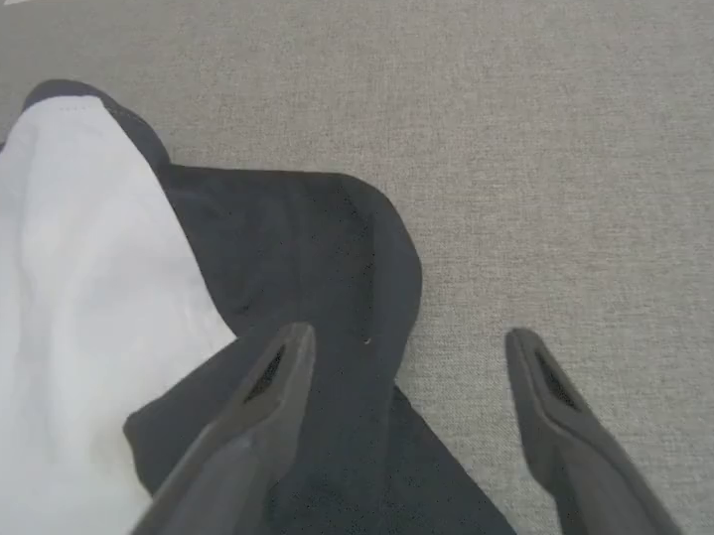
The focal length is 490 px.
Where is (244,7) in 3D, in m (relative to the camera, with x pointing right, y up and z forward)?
(-0.070, 0.164, 0.321)

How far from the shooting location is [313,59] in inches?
11.07

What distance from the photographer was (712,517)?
0.147m

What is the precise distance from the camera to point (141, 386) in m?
0.187

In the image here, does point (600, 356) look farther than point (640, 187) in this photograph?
No

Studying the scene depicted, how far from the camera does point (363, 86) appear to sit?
0.863ft

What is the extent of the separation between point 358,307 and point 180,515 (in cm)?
13.7

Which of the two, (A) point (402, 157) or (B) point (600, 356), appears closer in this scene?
(B) point (600, 356)

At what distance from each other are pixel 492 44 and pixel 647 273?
5.90 inches

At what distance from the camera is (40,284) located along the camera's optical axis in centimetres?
19.0

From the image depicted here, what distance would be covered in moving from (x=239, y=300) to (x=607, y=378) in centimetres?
14.7

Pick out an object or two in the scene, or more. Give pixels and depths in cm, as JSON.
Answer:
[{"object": "garment", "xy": [4, 357], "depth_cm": 19.0}]

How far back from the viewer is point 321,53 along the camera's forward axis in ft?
0.928

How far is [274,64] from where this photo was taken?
0.935 feet

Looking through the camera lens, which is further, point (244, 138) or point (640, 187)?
point (244, 138)

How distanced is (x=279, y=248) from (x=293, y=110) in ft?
0.280

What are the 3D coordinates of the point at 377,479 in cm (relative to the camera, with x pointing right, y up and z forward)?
(0.7, -7.6, 17.1)

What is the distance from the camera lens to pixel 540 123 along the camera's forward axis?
0.232m
